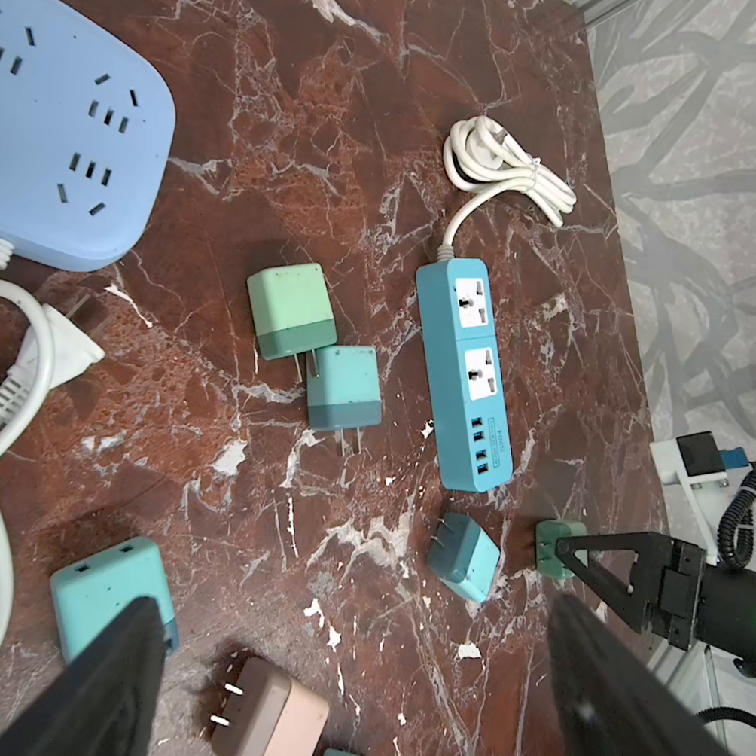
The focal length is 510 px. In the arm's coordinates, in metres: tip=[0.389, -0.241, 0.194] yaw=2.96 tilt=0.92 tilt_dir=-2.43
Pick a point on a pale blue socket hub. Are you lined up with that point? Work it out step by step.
Pale blue socket hub: pixel (96, 587)
Going straight down, the gripper lands at: (95, 522)
Gap right in the picture ≈ -0.004 m
Gap up in the picture ≈ -0.021 m
Picture right, in the arm's axes = (cos(yaw), sin(yaw)) = (cos(2.96), sin(2.96)) = (-0.984, 0.181)
Picture up, in the arm's axes = (-sin(yaw), cos(yaw)) = (-0.181, -0.984)
Move = gap right × picture right + gap up × picture up = -0.004 × (-0.984, 0.181) + (-0.021) × (-0.181, -0.984) = (0.008, 0.020) m
Target = tip + move = (0.389, -0.241) + (0.008, 0.020) = (0.397, -0.221) m
Distance to move = √(0.008² + 0.020²) = 0.022 m
Lined up (within 0.02 m)? 0.022 ≥ 0.02, so no
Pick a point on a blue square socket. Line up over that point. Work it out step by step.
Blue square socket: pixel (461, 553)
Going straight down, the gripper lands at: (95, 522)
Gap right in the picture ≈ 0.227 m
Gap up in the picture ≈ -0.037 m
Picture right, in the arm's axes = (cos(yaw), sin(yaw)) = (cos(2.96), sin(2.96)) = (-0.984, 0.181)
Picture up, in the arm's axes = (-sin(yaw), cos(yaw)) = (-0.181, -0.984)
Move = gap right × picture right + gap up × picture up = 0.227 × (-0.984, 0.181) + (-0.037) × (-0.181, -0.984) = (-0.217, 0.077) m
Target = tip + move = (0.389, -0.241) + (-0.217, 0.077) = (0.172, -0.164) m
Distance to move = √((-0.217)² + 0.077²) = 0.230 m
Lined up to begin with (within 0.02 m)? 0.230 ≥ 0.02, so no
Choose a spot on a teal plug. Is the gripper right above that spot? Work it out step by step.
Teal plug: pixel (291, 308)
Going straight down, the gripper lands at: (95, 522)
Gap right in the picture ≈ 0.082 m
Gap up in the picture ≈ 0.100 m
Picture right, in the arm's axes = (cos(yaw), sin(yaw)) = (cos(2.96), sin(2.96)) = (-0.984, 0.181)
Picture up, in the arm's axes = (-sin(yaw), cos(yaw)) = (-0.181, -0.984)
Move = gap right × picture right + gap up × picture up = 0.082 × (-0.984, 0.181) + 0.100 × (-0.181, -0.984) = (-0.099, -0.084) m
Target = tip + move = (0.389, -0.241) + (-0.099, -0.084) = (0.290, -0.325) m
Distance to move = √((-0.099)² + (-0.084)²) = 0.130 m
Lined up (within 0.02 m)? 0.130 ≥ 0.02, so no
